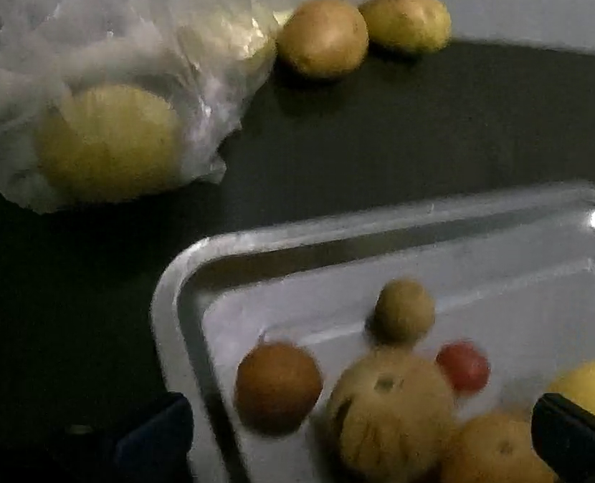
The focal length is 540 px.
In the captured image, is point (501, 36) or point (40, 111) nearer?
point (40, 111)

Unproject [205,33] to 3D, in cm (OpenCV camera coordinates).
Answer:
(-5.3, -11.5, 27.4)

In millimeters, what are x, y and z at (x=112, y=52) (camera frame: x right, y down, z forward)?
(-97, -97, 249)

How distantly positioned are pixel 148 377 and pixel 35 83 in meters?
0.155

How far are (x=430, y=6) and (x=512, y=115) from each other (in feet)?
0.365

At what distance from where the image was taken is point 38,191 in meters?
0.258

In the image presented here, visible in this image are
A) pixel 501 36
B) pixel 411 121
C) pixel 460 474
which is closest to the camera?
pixel 460 474

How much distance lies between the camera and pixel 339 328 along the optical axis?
0.263 metres

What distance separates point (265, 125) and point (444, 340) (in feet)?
0.582

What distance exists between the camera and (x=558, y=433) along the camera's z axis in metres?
0.109

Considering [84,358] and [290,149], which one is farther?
[290,149]

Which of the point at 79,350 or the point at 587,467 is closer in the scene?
the point at 587,467

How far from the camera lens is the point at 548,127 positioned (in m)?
0.399

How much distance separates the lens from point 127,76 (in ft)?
0.836

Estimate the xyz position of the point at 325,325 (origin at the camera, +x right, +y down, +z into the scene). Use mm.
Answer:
(14, 42, 263)

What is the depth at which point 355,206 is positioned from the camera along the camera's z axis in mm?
312

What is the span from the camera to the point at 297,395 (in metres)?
0.213

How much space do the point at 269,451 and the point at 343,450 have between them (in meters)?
0.039

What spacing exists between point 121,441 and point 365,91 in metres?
0.328

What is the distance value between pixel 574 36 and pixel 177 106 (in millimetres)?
503

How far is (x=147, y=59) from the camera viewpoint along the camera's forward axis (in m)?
0.257

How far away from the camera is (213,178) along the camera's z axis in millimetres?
305

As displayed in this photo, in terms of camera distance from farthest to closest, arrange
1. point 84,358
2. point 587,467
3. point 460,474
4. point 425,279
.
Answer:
1. point 425,279
2. point 84,358
3. point 460,474
4. point 587,467
